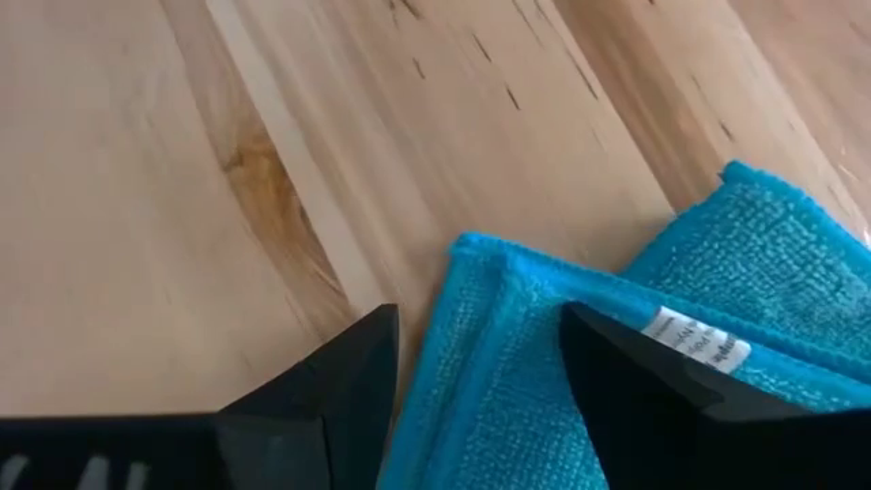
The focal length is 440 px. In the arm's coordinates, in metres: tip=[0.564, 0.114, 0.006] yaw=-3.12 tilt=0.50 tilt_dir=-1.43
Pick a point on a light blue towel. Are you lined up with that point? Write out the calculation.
Light blue towel: pixel (531, 374)
Where the gripper would land: (482, 321)
Offset right in the image ≈ 0.012 m
Offset up in the image ≈ -0.012 m
Image right, in the arm's axes = (cos(yaw), sin(yaw)) = (cos(-3.12), sin(-3.12)) = (-1.000, -0.022)
Image up, in the arm's axes = (-sin(yaw), cos(yaw)) = (0.022, -1.000)
Move = offset right × image right + offset up × image up = 0.012 × (-1.000, -0.022) + (-0.012) × (0.022, -1.000) = (-0.012, 0.012) m
Goal = tip + move = (0.564, 0.114) + (-0.012, 0.012) = (0.552, 0.126) m
Distance to move = √((-0.012)² + 0.012²) = 0.017 m
Lined up (within 0.02 m)? 0.017 < 0.02, so yes
